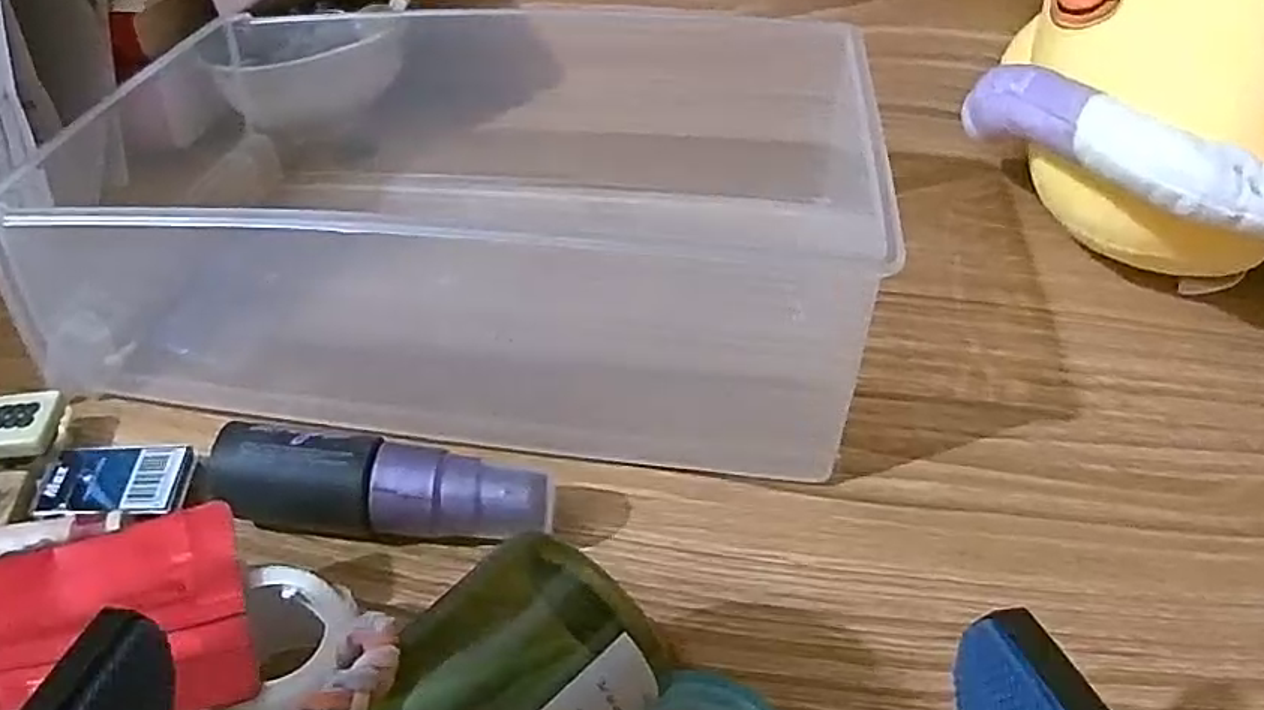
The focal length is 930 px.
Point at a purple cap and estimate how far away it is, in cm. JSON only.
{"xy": [425, 492], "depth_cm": 22.1}
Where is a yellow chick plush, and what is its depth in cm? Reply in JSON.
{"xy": [1191, 66], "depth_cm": 22.8}
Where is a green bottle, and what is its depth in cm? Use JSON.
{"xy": [533, 661], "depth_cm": 14.3}
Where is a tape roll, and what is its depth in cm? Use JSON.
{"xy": [715, 709], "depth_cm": 18.1}
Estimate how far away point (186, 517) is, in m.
0.202
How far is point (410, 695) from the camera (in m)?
0.138
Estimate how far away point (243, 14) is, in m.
0.354
